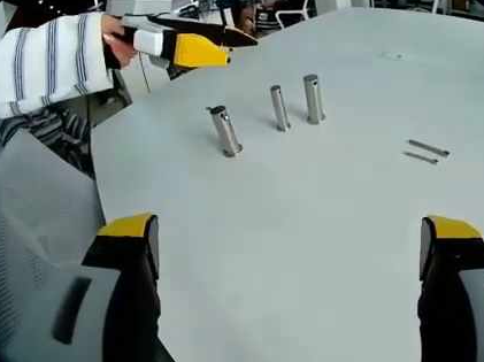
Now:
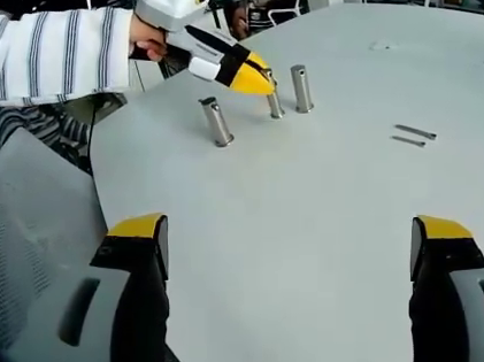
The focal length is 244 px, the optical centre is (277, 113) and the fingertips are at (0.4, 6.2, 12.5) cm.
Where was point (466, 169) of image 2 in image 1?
[476, 186]
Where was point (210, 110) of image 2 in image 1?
[219, 120]
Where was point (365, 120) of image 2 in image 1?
[376, 133]
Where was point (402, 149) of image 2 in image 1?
[414, 165]
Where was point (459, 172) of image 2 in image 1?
[469, 190]
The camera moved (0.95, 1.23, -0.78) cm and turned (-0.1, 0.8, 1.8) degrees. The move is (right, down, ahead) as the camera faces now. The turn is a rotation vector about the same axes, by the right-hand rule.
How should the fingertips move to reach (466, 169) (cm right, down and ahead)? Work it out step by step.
Match in image 1: (476, 186)
Lens distortion: too large to triangulate
Depth ≈ 18.8 cm
Right of the camera ≈ 19.1 cm
Down from the camera ≈ 5.7 cm
Offset = (right, down, depth) − fingertips = (19.1, 5.7, 18.8) − (0.4, 6.2, 12.5) = (18.7, -0.5, 6.3) cm
Is that point where the fingertips would close? no
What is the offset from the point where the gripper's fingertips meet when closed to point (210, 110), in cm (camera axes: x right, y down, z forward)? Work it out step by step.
Match in image 1: (219, 120)
Lens distortion: small
Without the rotation = (219, 120) rotated by (0.1, -0.8, -1.8) degrees = (216, 121)
Parallax in y = 121 − 110 = 11 px
Pixels from centre = 121 − 113 = 8 px
Depth = (focal length × move down − pixels from centre × move ahead) ÷ parallax = (244 × 1.23 − 8 × (-0.78)) ÷ 11 = (300.12 − (-6.24)) ÷ 11 = 306.36 ÷ 11 = 27.9 cm
Right of the camera ≈ -7.8 cm
Down from the camera ≈ -0.3 cm
Offset = (right, down, depth) − fingertips = (-7.8, -0.3, 27.9) − (0.4, 6.2, 12.5) = (-8.2, -6.5, 15.4) cm
Is that point where the fingertips would close? no
